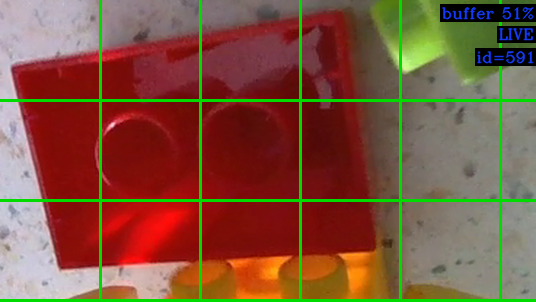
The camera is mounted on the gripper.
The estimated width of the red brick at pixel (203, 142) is 3.1 centimeters.
